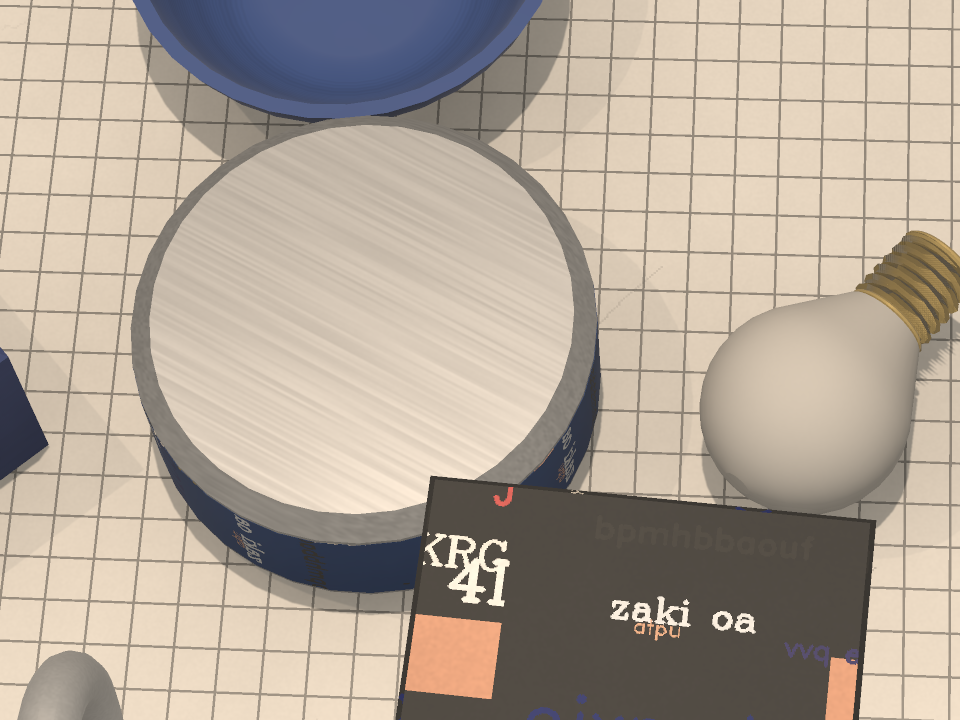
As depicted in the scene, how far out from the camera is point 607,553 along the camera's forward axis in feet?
1.48

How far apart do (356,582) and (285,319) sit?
0.163 ft

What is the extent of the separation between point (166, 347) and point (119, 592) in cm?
5.1

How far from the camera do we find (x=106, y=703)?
0.56 m

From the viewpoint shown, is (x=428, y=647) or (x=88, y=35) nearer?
(x=428, y=647)

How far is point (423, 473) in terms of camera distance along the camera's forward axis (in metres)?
0.60

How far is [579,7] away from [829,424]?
0.12 metres

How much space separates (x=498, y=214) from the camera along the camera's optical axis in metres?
0.62

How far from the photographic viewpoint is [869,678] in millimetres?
616

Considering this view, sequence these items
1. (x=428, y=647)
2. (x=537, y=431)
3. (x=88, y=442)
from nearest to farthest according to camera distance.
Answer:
(x=428, y=647) → (x=537, y=431) → (x=88, y=442)

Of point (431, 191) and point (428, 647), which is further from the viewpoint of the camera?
point (431, 191)

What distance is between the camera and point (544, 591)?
17.72 inches

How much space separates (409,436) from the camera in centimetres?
60.2

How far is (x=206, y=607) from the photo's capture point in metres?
0.63

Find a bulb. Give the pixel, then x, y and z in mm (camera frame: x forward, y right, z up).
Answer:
(828, 384), at (598, 62, -4)

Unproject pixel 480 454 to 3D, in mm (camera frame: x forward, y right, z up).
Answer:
(600, 0, -17)

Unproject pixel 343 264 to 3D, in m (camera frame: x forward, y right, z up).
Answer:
(0.616, -0.025, 0.017)

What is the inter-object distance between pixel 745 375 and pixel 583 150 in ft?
0.26
